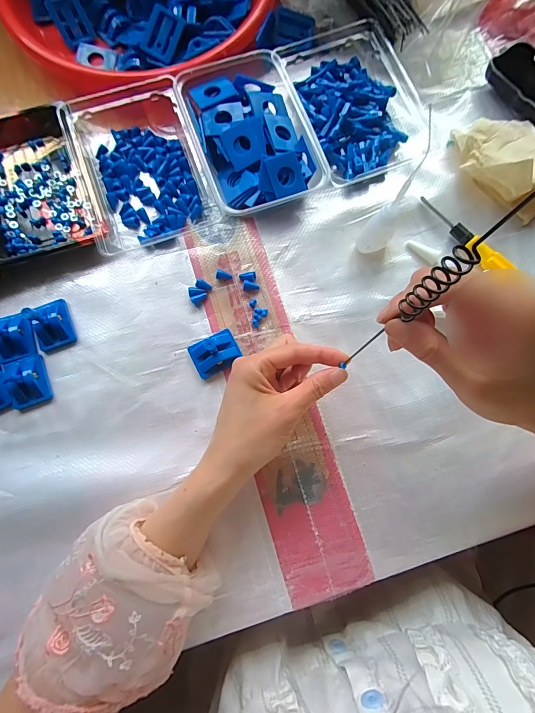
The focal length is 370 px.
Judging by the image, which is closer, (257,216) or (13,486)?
(13,486)

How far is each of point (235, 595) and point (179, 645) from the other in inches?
2.74

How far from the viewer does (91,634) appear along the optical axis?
0.758 feet

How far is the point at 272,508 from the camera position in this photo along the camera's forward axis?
325mm

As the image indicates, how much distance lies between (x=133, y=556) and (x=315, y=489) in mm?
155

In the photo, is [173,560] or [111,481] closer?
[173,560]

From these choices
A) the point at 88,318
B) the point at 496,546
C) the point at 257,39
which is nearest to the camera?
the point at 88,318

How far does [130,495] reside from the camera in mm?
323

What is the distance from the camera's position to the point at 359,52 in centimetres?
41.6

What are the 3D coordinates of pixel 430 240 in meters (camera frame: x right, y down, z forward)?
(0.169, -0.121, 0.382)

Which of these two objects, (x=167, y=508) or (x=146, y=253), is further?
(x=146, y=253)

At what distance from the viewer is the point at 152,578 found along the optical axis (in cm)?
24.3

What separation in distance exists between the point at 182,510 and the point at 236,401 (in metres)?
0.086

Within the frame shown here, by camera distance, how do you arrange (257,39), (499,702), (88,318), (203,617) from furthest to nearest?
(257,39) > (88,318) > (203,617) > (499,702)

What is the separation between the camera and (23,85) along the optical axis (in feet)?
1.349

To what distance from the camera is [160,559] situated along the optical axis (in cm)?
25.6

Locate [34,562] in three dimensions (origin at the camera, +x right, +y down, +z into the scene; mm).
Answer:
(-198, 176, 313)

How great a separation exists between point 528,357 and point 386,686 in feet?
0.856

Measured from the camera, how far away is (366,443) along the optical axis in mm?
338

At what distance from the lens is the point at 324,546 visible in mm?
317

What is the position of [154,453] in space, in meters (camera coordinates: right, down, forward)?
(-0.102, 0.088, 0.332)

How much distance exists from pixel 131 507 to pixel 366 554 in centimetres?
20.1

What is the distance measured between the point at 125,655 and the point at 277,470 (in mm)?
164
